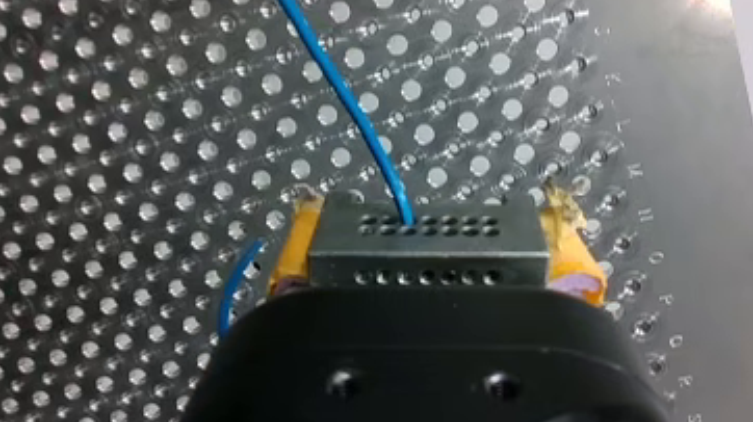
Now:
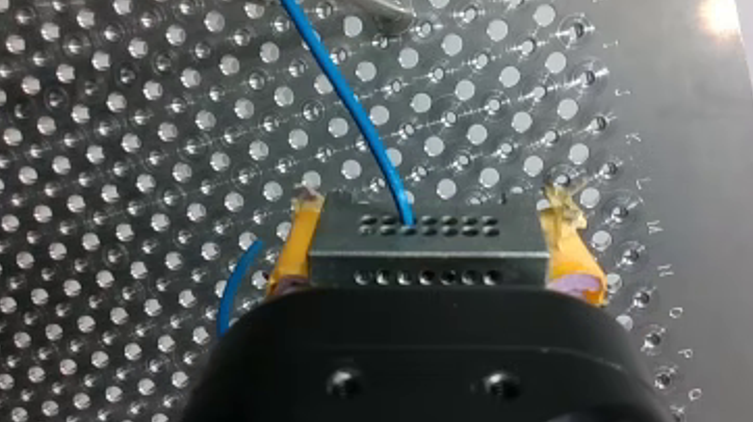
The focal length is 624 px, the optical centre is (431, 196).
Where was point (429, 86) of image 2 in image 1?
[406, 28]
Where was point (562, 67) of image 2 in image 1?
[542, 8]
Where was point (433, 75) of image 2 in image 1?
[410, 17]
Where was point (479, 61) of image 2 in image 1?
[456, 1]
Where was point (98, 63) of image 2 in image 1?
[66, 7]
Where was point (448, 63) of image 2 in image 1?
[424, 3]
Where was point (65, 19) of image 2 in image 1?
out of view
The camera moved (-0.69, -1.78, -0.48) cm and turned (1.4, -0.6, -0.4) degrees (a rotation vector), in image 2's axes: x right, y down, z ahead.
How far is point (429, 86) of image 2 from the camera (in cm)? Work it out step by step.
Match in image 1: (406, 28)
Lens distortion: small
With the camera's turn undone = (406, 28) rotated by (-1.4, 0.6, 0.4) degrees = (414, 44)
Disparity in y = 44 - 86 = -42 px
Pixels from centre = 44 - 196 = -152 px
Depth = (focal length · move down - pixels from centre · move ahead) / disparity = (624 · (-1.78) - (-152) · (-0.48)) / (-42) = (-1110.72 - 72.96) / (-42) = -1183.68 / (-42) = 28.2 cm
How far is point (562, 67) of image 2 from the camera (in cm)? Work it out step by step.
Match in image 1: (542, 8)
Lens distortion: small
With the camera's turn undone = (542, 8) rotated by (-1.4, 0.6, 0.4) degrees = (549, 25)
Disparity in y = 25 - 67 = -42 px
Pixels from centre = 25 - 196 = -171 px
Depth = (focal length · move down - pixels from centre · move ahead) / disparity = (624 · (-1.78) - (-171) · (-0.48)) / (-42) = (-1110.72 - 82.08) / (-42) = -1192.8 / (-42) = 28.4 cm
